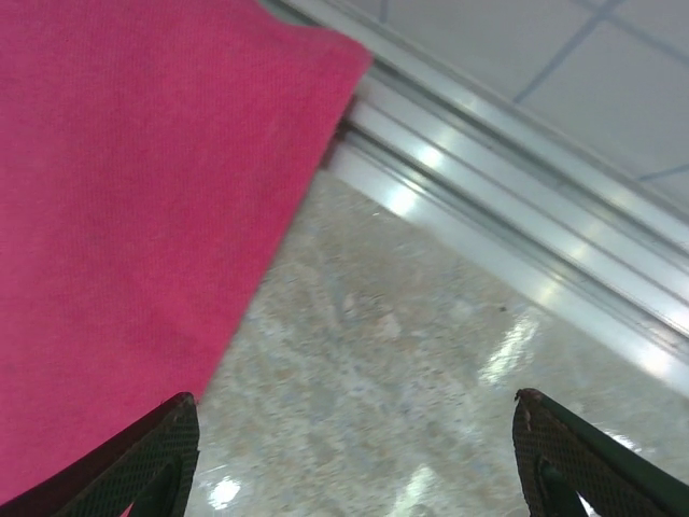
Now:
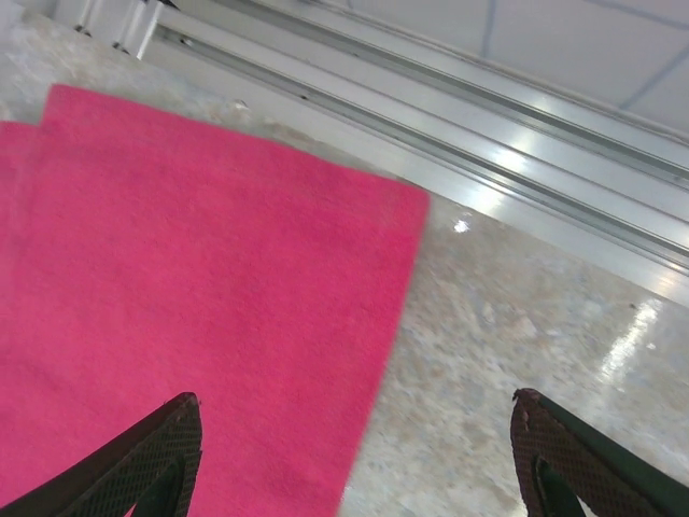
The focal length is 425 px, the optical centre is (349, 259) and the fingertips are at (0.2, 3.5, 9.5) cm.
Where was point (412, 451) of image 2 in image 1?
[245, 468]
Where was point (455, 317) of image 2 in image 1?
[311, 308]
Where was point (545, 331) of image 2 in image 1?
[409, 331]
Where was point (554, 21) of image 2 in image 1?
out of view
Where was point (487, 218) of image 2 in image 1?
[359, 195]
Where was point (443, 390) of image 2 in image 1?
[288, 395]
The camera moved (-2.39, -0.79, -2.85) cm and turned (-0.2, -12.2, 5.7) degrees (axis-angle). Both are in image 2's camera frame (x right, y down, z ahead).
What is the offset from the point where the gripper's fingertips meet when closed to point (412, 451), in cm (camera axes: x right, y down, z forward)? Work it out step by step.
Match in image 1: (245, 468)
Lens distortion: small
With the camera's turn undone = (245, 468) rotated by (0.2, 12.2, -5.7) degrees = (358, 466)
Disparity in x = 358 - 412 = -54 px
Pixels from centre = 358 - 349 = 9 px
Depth = (focal length * move right - pixels from centre * move ahead) / disparity = (425 * (-2.39) - 9 * (-2.85)) / (-54) = (-1015.75 - (-25.65)) / (-54) = -990.1 / (-54) = 18.3 cm
Right of the camera = (x - centre x) * depth / focal length = (412 - 349) * 18.3 / 425 = 2.7 cm
Down from the camera = (y - centre y) * depth / focal length = (451 - 259) * 18.3 / 425 = 8.3 cm
From the fingertips = (right, down, depth) - fingertips = (2.7, 8.3, 18.3) - (0.2, 3.5, 9.5) = (2.5, 4.8, 8.8) cm
Between the fingers? no
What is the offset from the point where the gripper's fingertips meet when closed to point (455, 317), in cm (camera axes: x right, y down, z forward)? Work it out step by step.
Match in image 1: (311, 308)
Lens distortion: small
With the camera's turn undone = (311, 308) rotated by (0.2, 12.2, -5.7) degrees = (407, 306)
Disparity in x = 407 - 455 = -48 px
Pixels from centre = 407 - 349 = 58 px
Depth = (focal length * move right - pixels from centre * move ahead) / disparity = (425 * (-2.39) - 58 * (-2.85)) / (-48) = (-1015.75 - (-165.3)) / (-48) = -850.45 / (-48) = 17.7 cm
Right of the camera = (x - centre x) * depth / focal length = (455 - 349) * 17.7 / 425 = 4.4 cm
Down from the camera = (y - centre y) * depth / focal length = (317 - 259) * 17.7 / 425 = 2.4 cm
From the fingertips = (right, down, depth) - fingertips = (4.4, 2.4, 17.7) - (0.2, 3.5, 9.5) = (4.2, -1.1, 8.2) cm
Between the fingers? no
